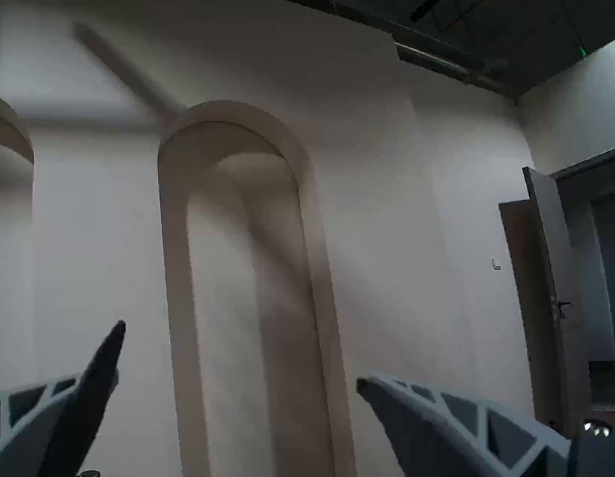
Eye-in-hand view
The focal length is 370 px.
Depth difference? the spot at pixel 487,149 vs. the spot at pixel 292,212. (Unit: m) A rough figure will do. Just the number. 1.2
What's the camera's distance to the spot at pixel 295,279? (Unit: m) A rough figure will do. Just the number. 1.9
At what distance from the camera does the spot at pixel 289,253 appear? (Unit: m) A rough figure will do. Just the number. 2.0
